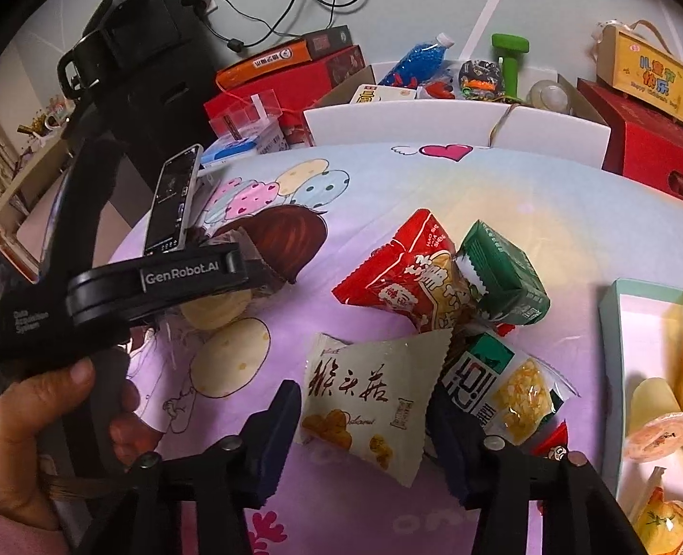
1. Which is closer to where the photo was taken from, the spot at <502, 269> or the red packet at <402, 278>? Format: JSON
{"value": "spot at <502, 269>"}
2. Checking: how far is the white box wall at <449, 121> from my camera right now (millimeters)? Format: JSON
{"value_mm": 302}
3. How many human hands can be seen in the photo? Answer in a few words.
One hand
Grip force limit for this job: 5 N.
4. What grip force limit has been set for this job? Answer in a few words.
5 N
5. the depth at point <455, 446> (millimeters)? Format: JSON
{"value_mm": 69}
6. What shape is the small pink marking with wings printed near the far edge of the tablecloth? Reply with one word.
Heart
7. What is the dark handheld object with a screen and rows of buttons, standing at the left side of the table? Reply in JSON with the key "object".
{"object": "phone"}
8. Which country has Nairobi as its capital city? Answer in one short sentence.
Nairobi is the capital of Kenya.
